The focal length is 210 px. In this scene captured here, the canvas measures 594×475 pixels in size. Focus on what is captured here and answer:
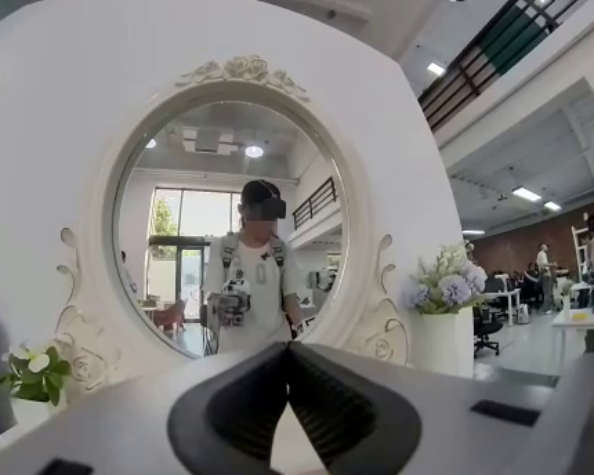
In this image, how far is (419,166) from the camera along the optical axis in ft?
1.918

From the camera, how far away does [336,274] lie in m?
0.393

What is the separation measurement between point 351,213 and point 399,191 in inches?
7.57

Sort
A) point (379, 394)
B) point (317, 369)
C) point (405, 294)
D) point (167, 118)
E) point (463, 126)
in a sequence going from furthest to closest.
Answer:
point (463, 126), point (405, 294), point (167, 118), point (317, 369), point (379, 394)

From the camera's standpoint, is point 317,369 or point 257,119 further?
point 257,119

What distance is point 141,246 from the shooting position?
0.312m

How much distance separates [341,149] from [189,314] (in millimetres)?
443

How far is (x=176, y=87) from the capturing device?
34.7 centimetres

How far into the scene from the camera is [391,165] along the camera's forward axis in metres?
0.529

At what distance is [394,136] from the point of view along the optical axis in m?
0.572

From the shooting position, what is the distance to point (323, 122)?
0.442 metres

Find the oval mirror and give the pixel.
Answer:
(230, 228)

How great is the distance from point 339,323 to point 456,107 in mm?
3134

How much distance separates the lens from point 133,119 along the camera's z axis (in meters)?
0.304

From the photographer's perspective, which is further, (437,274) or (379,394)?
(437,274)

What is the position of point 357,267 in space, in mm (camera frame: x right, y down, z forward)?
(112, 55, 382)

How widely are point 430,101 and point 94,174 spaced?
3.551m

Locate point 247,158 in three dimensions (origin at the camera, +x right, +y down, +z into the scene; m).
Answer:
(-0.104, -0.173, 0.428)
